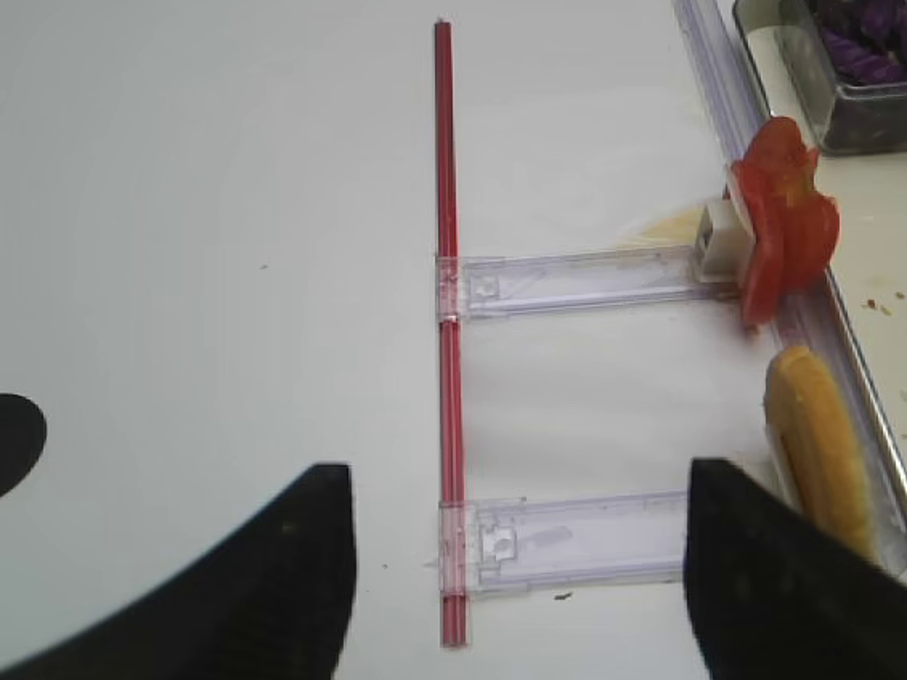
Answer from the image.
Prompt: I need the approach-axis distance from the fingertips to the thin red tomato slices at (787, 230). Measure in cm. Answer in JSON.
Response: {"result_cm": 25.2}

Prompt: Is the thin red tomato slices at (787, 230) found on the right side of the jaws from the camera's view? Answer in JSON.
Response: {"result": true}

